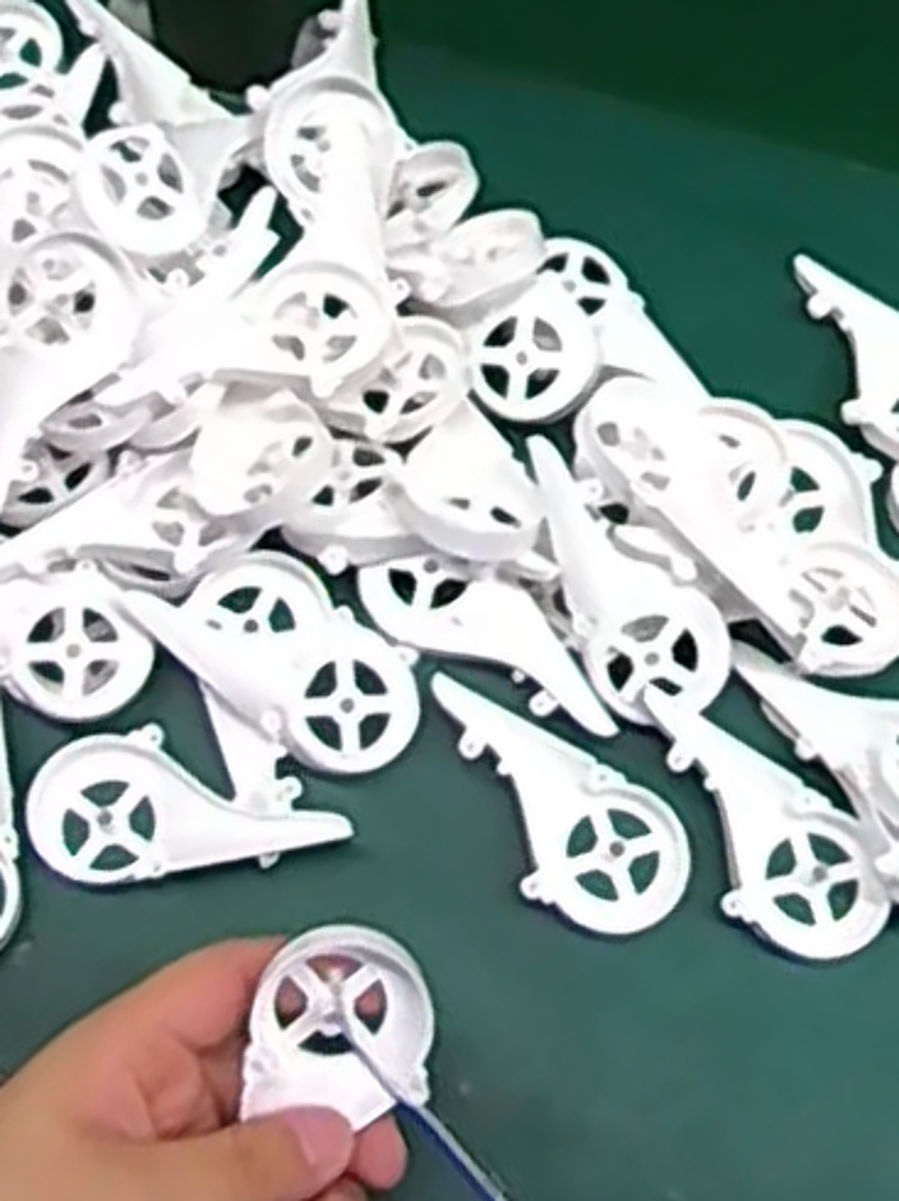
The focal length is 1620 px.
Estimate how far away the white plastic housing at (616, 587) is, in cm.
49.3
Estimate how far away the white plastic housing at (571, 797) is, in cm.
48.8
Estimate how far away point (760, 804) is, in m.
0.479
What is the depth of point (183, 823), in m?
0.474
